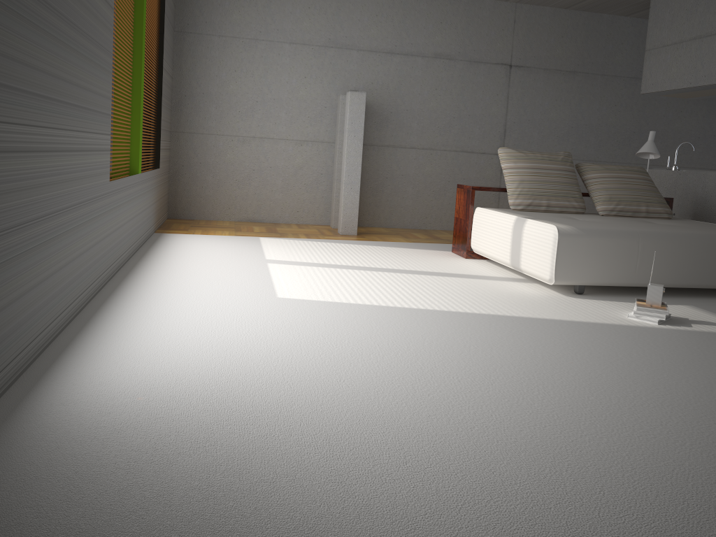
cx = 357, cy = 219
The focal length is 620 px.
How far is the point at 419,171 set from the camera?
27.5 ft

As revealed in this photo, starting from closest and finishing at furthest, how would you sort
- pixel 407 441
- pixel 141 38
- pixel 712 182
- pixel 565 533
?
pixel 565 533
pixel 407 441
pixel 141 38
pixel 712 182

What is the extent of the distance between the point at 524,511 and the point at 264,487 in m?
0.71

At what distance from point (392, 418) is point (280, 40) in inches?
254

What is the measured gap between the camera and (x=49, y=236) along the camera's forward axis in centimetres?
268

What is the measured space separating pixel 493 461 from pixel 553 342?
4.98ft

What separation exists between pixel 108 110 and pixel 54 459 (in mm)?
2525

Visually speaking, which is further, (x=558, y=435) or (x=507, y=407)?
(x=507, y=407)

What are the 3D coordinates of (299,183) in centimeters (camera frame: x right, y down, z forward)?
(-76, -46, 808)

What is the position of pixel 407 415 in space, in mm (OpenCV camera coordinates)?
(182, 717, 2255)

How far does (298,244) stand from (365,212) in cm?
213

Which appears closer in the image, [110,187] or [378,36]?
[110,187]

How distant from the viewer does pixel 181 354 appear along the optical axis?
275 cm

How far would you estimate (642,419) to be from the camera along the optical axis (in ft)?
7.76

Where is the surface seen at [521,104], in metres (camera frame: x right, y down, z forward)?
(2.26, -1.59, 8.57)

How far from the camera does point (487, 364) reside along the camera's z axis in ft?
9.49

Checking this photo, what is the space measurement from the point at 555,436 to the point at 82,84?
272 centimetres

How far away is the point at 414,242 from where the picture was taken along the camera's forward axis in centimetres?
701

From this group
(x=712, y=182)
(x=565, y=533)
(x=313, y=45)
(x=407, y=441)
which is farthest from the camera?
(x=313, y=45)

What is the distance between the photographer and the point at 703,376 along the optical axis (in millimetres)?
2925

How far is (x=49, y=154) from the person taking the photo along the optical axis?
8.65 ft

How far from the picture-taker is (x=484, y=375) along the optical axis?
2.75m

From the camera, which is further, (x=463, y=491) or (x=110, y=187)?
(x=110, y=187)
